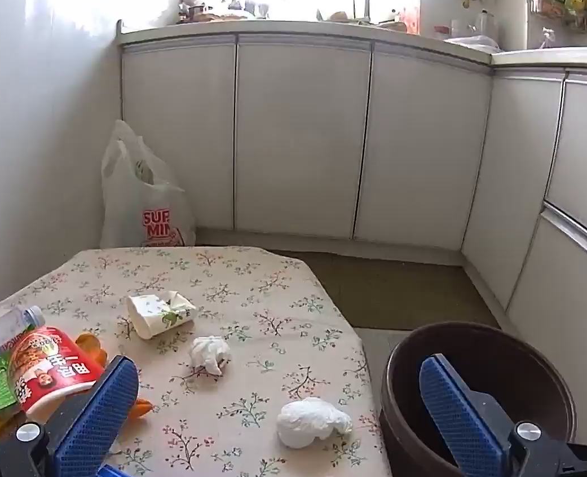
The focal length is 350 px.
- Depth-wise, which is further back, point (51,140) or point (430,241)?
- point (430,241)
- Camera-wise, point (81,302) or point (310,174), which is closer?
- point (81,302)
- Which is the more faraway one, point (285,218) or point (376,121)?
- point (285,218)
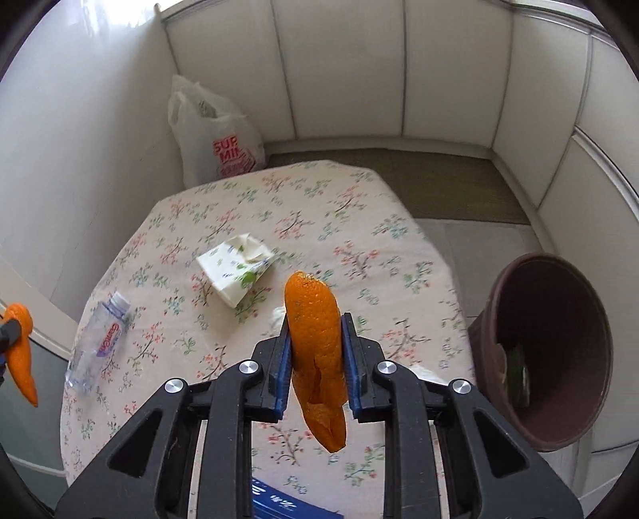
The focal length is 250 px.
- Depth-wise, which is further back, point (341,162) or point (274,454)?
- point (341,162)
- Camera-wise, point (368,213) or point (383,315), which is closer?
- point (383,315)
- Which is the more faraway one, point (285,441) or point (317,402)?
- point (285,441)
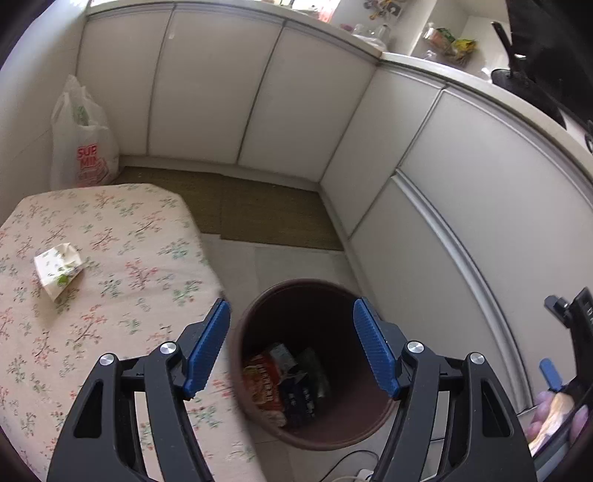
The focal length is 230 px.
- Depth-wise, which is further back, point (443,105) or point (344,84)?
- point (344,84)
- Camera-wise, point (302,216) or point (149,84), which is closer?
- point (149,84)
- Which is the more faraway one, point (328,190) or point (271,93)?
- point (328,190)
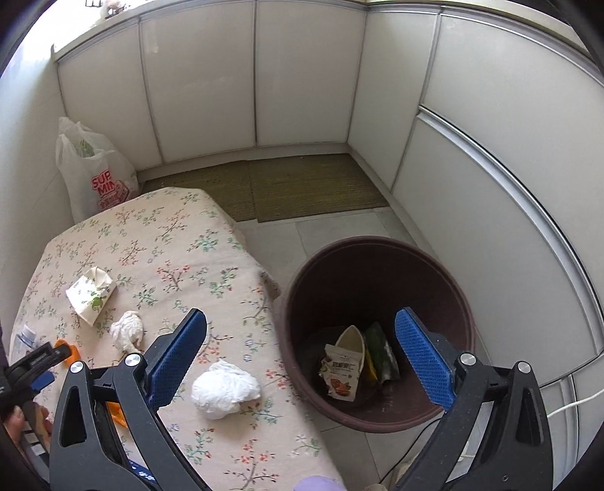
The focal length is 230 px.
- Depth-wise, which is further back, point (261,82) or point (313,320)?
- point (261,82)
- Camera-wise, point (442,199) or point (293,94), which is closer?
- point (442,199)
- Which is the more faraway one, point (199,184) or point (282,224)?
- point (199,184)
